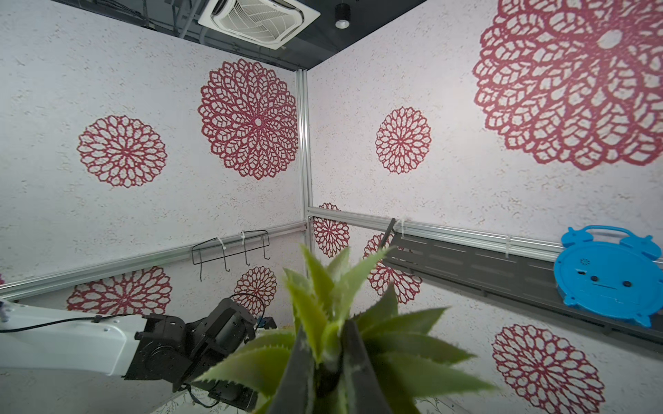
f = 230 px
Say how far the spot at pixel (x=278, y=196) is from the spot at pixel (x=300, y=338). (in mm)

847 millimeters

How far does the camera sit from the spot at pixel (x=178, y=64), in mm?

657 millimeters

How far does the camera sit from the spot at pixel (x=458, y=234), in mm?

542 millimeters

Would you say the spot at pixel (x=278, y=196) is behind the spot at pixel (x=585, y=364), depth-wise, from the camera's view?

Yes

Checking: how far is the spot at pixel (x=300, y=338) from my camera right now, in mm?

82 millimeters

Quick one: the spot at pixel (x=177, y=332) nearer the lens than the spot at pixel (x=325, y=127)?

Yes

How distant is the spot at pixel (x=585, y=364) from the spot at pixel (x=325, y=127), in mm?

856 millimeters

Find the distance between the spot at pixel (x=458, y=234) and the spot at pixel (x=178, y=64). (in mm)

859 millimeters

